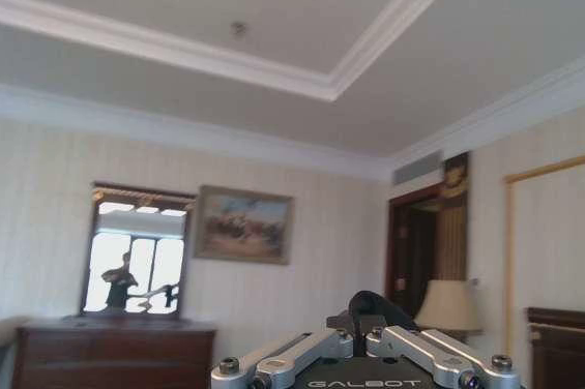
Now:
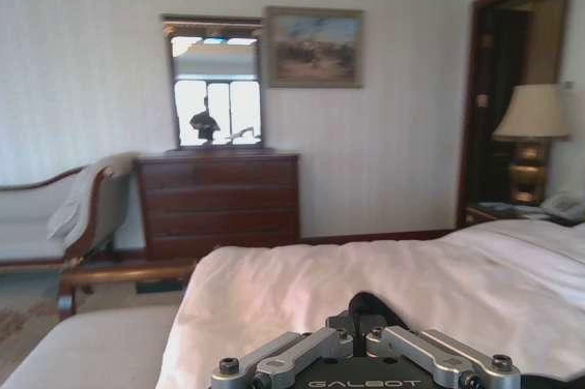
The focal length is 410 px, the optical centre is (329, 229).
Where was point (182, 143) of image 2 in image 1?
[86, 308]
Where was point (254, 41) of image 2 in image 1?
[185, 214]
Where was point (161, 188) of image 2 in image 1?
[44, 363]
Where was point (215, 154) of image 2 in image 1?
[121, 325]
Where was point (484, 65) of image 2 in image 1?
[400, 253]
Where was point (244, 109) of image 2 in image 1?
[164, 277]
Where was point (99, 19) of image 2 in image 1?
[25, 178]
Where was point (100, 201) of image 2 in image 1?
out of view
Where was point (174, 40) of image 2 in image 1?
[102, 205]
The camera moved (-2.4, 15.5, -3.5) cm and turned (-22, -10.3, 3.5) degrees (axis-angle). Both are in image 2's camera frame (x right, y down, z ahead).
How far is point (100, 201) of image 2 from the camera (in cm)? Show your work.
Same point in image 1: out of view, so can't triangulate
Estimated depth ≈ 263.2 cm
